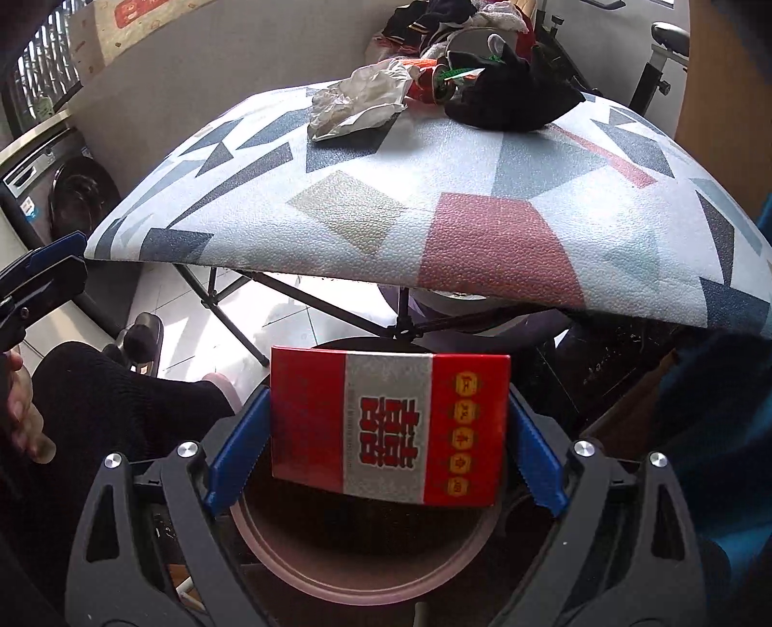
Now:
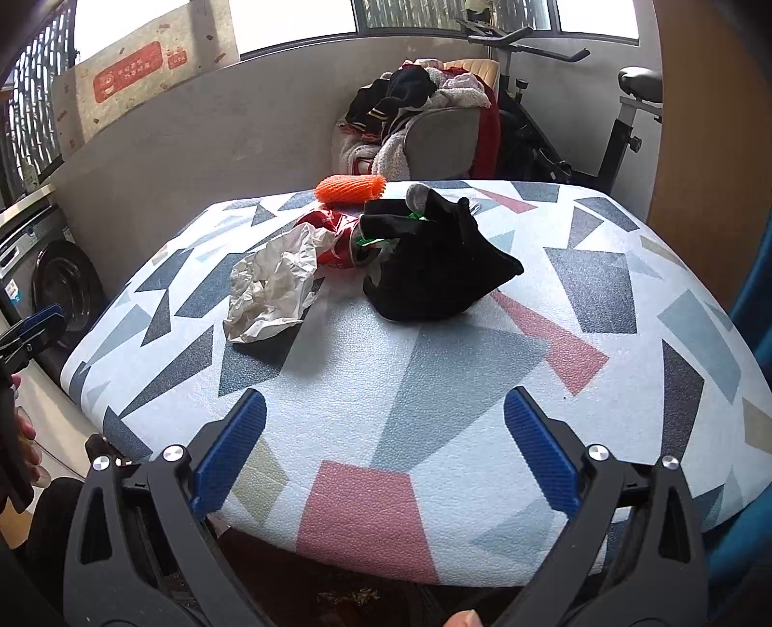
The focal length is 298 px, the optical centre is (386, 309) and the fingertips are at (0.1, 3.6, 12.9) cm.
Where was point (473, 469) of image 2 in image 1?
[581, 206]
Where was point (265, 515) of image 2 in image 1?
[379, 243]
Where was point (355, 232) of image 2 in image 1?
[438, 70]
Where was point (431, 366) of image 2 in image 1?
[521, 150]
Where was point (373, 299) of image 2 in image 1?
[456, 116]
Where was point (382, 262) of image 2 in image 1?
[465, 89]
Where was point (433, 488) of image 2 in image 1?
[554, 212]
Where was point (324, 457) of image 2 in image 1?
[442, 191]
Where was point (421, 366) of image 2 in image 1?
[513, 149]
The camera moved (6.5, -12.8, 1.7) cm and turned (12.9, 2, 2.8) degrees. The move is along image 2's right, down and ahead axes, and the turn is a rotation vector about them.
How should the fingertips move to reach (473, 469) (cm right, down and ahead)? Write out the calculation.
Same point in image 1: (581, 206)
Lens distortion: too large to triangulate
Depth ~ 14.9 cm
Right of the camera ~ 5.0 cm
Down from the camera ~ 9.3 cm
From the fingertips = (right, down, depth) - fingertips = (5.0, 9.3, 14.9) - (0.1, 3.6, 12.9) = (4.9, 5.7, 2.0) cm
Between the fingers? no
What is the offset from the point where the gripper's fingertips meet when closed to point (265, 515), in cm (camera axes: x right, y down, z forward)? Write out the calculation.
Same point in image 1: (379, 243)
Lens distortion: too large to triangulate
Depth ~ 14.1 cm
Right of the camera ~ -7.5 cm
Down from the camera ~ 12.9 cm
From the fingertips = (right, down, depth) - fingertips = (-7.5, 12.9, 14.1) - (0.1, 3.6, 12.9) = (-7.6, 9.3, 1.2) cm
Between the fingers? no
